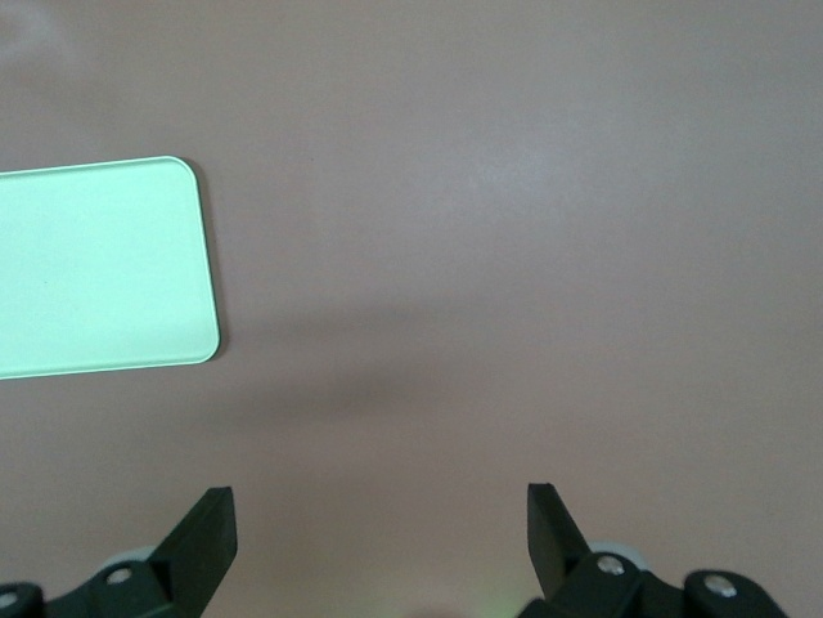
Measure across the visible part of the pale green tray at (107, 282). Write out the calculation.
Real size ≈ 26.8 cm
Opposite edges: (93, 164), (110, 369)
Apparent size = √((110 − 93)² + (369 − 164)²) = 206 px
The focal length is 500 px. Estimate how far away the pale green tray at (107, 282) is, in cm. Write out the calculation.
Depth = focal length × real size ÷ apparent size = 500 × 26.8 ÷ 206 = 65.0 cm
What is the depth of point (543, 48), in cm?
58.8
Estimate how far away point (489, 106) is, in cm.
60.1
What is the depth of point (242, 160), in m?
0.621
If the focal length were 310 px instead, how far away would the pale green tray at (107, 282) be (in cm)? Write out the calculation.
Depth = focal length × real size ÷ apparent size = 310 × 26.8 ÷ 206 = 40.3 cm
